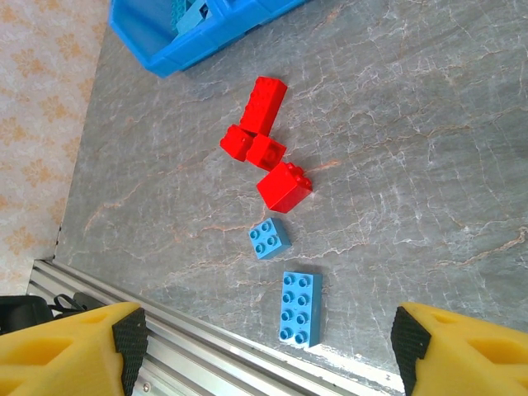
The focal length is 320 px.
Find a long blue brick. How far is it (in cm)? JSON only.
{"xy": [301, 307], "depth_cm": 29.0}
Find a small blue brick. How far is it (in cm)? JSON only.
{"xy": [269, 238], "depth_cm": 32.0}
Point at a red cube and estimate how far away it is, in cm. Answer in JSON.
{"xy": [283, 186], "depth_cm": 31.0}
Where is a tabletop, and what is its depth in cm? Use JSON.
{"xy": [412, 164], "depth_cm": 27.5}
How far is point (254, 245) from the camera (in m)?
0.332
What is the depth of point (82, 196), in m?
0.607
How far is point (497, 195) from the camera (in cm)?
23.6
